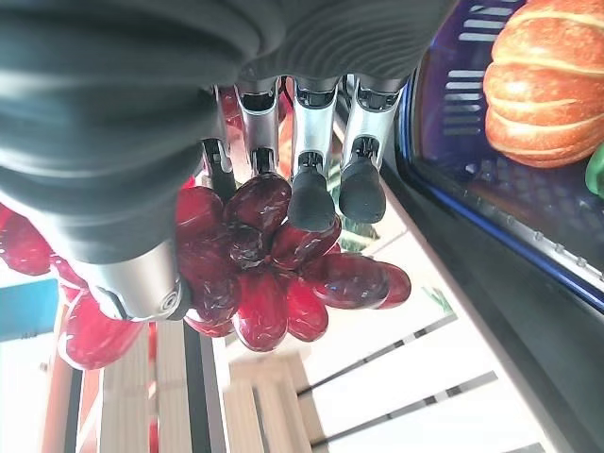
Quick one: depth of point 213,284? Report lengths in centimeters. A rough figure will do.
10 cm

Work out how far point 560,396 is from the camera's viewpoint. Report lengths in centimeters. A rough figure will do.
25 cm

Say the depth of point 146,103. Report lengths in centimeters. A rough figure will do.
4 cm

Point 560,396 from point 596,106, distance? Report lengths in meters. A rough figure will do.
0.26 m

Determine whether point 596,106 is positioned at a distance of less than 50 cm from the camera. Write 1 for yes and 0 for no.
1

